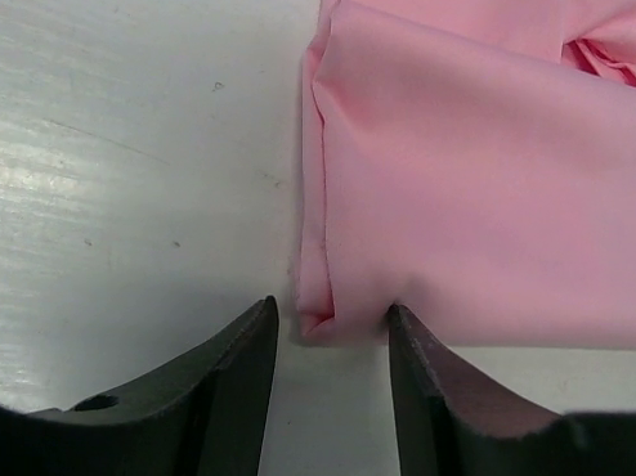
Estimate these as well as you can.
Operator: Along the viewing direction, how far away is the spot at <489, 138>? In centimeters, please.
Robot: ~17.1 cm
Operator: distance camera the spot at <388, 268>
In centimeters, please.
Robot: ~15.3 cm
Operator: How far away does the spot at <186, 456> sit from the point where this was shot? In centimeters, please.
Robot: ~7.1 cm
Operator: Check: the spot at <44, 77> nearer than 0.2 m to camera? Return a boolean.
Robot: True
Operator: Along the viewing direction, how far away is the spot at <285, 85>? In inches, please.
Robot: ~6.3 in
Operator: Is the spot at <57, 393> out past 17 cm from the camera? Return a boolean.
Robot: False
